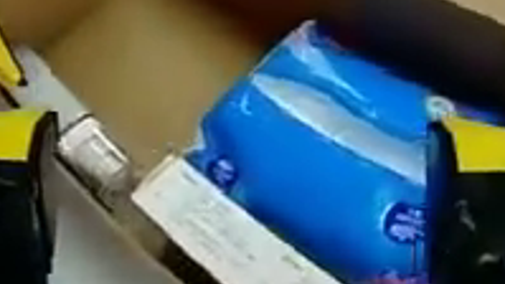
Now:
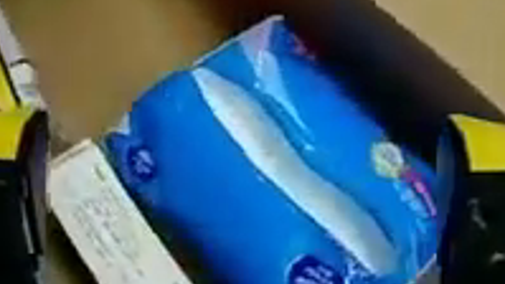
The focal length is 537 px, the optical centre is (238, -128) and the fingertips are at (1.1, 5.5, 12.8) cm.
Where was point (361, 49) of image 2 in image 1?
[390, 27]
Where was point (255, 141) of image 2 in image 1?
[323, 121]
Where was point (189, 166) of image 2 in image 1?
[268, 159]
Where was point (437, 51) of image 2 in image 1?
[460, 4]
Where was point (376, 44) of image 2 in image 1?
[403, 16]
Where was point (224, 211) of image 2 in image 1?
[310, 187]
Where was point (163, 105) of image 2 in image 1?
[232, 114]
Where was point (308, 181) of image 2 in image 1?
[378, 141]
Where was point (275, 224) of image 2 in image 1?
[360, 185]
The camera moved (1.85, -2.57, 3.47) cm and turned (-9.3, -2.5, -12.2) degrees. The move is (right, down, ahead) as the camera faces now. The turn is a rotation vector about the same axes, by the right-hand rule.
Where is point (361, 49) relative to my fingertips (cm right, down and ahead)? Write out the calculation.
In image 1: (390, 27)
Lens distortion: noticeable, but triangulation still works here
Without the rotation = (390, 27) rotated by (9.3, 2.5, 12.2) degrees = (383, -32)
Disparity in y = -32 - 49 = -81 px
Pixels from centre = -32 - (-128) = 96 px
Depth = (focal length * move down - pixels from centre * move ahead) / disparity = (537 * (-2.57) - 96 * 3.47) / (-81) = (-1380.09 - 333.12) / (-81) = -1713.21 / (-81) = 21.2 cm
Right of the camera: about 5.1 cm
Down from the camera: about 7.4 cm
Offset = (right, down, depth) - fingertips = (5.1, 7.4, 21.2) - (1.1, 5.5, 12.8) = (4.0, 1.9, 8.4) cm
Between the fingers? no
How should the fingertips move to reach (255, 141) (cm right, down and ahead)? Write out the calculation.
In image 1: (323, 121)
Lens distortion: noticeable, but triangulation still works here
Without the rotation = (323, 121) rotated by (9.3, 2.5, 12.2) degrees = (298, 37)
Disparity in y = 37 - 141 = -104 px
Pixels from centre = 37 - (-128) = 165 px
Depth = (focal length * move down - pixels from centre * move ahead) / disparity = (537 * (-2.57) - 165 * 3.47) / (-104) = (-1380.09 - 572.55) / (-104) = -1952.64 / (-104) = 18.8 cm
Right of the camera: about 0.7 cm
Down from the camera: about 10.4 cm
Offset = (right, down, depth) - fingertips = (0.7, 10.4, 18.8) - (1.1, 5.5, 12.8) = (-0.4, 4.9, 6.0) cm
Between the fingers? no
